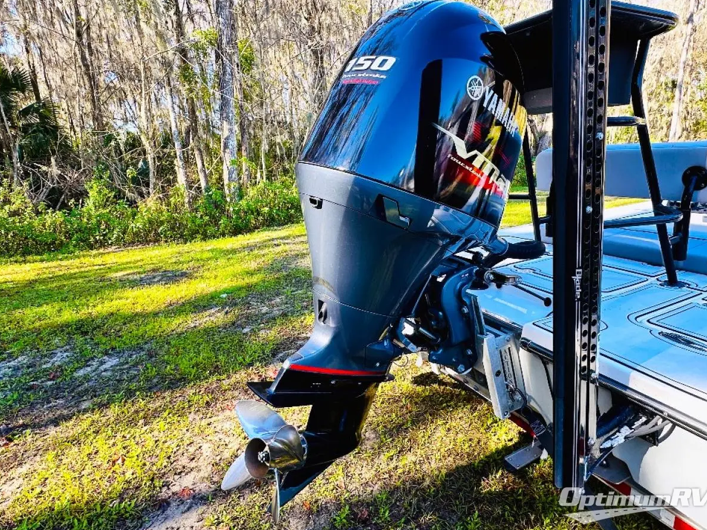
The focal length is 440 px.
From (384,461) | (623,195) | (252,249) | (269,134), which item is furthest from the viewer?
(269,134)

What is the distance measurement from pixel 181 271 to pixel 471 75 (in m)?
4.72

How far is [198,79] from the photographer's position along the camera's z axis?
29.1 ft

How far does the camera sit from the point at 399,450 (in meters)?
2.15

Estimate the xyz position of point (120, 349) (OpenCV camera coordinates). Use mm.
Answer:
(-1733, 632, 3311)

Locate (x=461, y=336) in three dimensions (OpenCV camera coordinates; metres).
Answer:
(0.35, 0.23, 1.42)

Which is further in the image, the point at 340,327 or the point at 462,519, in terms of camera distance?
the point at 462,519

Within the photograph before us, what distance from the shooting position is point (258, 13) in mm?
8417

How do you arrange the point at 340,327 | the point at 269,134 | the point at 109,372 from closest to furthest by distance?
the point at 340,327, the point at 109,372, the point at 269,134

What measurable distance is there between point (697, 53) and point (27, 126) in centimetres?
2071

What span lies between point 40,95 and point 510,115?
12.8 meters

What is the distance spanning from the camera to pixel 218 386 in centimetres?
279

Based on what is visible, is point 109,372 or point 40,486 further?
point 109,372

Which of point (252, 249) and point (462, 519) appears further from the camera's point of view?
point (252, 249)

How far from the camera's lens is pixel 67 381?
9.49 feet

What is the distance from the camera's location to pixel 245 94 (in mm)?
9642

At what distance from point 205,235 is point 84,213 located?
185cm

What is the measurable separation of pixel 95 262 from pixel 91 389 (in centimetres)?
378

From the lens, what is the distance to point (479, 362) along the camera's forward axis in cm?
157

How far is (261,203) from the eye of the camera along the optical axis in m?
8.31

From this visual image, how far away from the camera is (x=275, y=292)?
175 inches

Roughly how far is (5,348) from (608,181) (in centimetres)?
436

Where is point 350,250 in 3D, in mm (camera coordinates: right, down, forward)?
(-10, -43, 1312)
